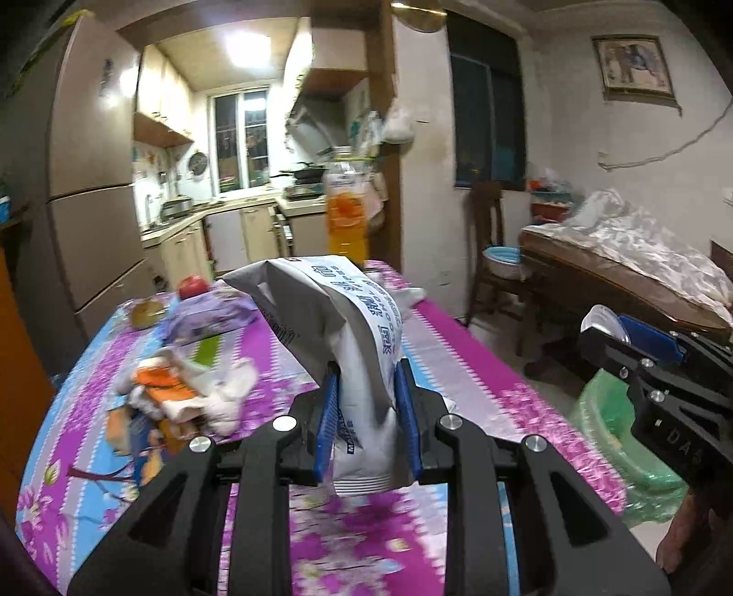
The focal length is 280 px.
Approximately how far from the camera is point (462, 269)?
1.755m

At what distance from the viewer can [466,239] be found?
167.6cm

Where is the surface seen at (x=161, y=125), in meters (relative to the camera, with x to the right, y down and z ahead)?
(-1.671, -1.419, 1.432)

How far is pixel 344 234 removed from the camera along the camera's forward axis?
56.2 cm

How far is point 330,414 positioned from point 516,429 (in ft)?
0.877

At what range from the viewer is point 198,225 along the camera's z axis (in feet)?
7.023

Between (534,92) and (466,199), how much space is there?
1.242m

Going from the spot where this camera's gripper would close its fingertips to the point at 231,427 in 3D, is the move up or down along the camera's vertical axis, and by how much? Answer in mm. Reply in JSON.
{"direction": "down", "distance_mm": 99}

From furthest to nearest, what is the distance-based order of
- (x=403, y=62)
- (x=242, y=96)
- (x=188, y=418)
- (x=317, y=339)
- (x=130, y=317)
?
(x=242, y=96) → (x=403, y=62) → (x=130, y=317) → (x=188, y=418) → (x=317, y=339)

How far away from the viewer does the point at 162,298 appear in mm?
517

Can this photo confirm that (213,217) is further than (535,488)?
Yes

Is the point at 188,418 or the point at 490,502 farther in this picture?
the point at 188,418

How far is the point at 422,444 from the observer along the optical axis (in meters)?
0.068

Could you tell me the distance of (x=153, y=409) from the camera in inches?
8.10

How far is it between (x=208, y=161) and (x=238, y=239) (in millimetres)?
1105

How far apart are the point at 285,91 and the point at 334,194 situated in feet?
9.322

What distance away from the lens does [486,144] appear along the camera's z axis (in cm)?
154.9

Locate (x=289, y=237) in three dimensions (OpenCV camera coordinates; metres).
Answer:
(-0.474, -0.387, 1.591)

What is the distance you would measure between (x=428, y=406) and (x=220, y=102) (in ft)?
12.572

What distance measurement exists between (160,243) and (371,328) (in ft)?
5.706

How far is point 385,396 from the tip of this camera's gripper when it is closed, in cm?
2.8

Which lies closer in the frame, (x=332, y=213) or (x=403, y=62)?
(x=332, y=213)

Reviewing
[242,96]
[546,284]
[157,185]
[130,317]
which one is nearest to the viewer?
[130,317]

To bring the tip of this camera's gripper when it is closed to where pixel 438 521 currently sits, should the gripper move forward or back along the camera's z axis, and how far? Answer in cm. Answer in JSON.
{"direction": "forward", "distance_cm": 4.7}

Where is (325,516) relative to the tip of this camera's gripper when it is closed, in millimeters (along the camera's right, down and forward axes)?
(-37, 146, 55)

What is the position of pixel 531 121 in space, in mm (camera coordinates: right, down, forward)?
(1262, -1411, 1575)

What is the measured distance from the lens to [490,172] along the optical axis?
65.47 inches
